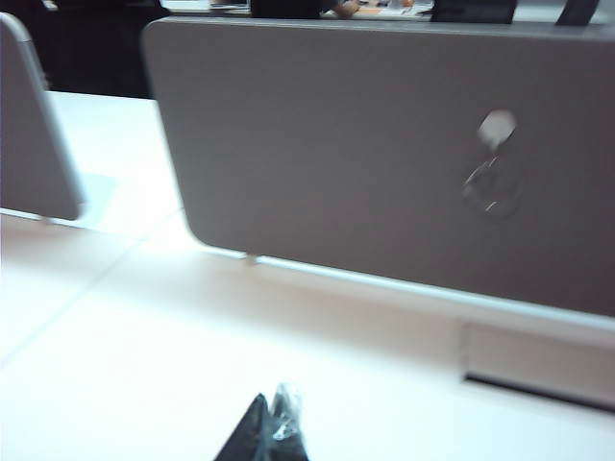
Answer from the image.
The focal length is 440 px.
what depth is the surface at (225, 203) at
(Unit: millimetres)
615 mm
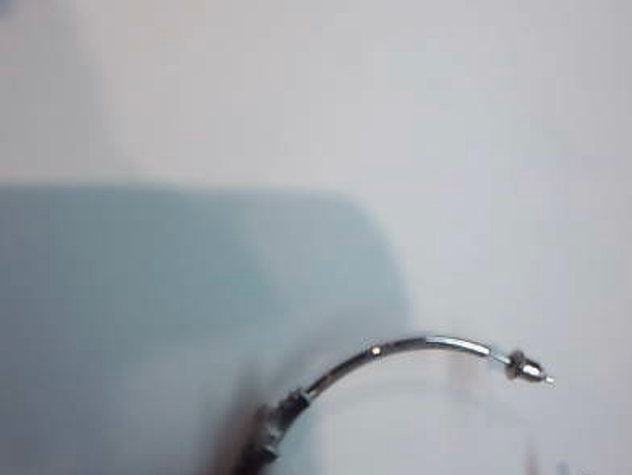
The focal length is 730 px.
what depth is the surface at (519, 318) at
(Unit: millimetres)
127 mm
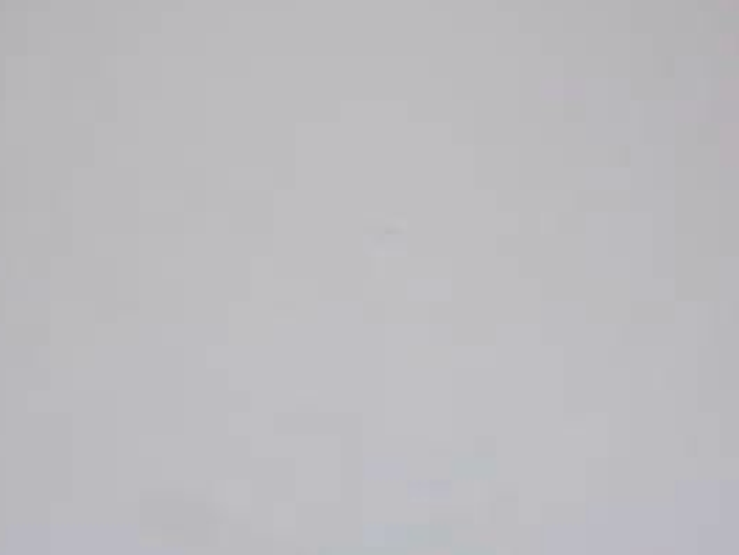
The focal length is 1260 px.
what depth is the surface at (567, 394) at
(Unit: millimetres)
257 mm
